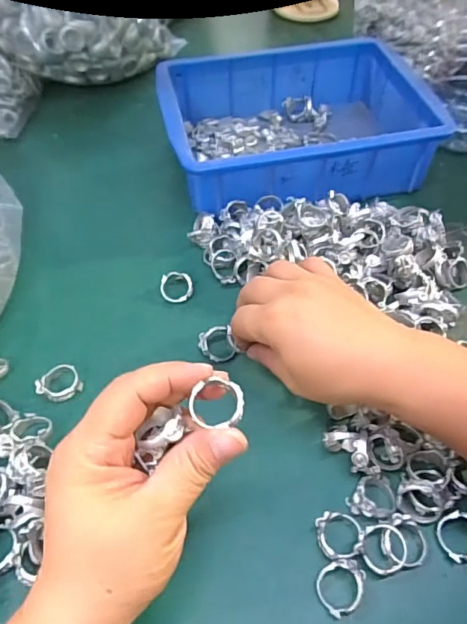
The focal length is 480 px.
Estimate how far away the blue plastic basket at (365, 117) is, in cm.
46.8
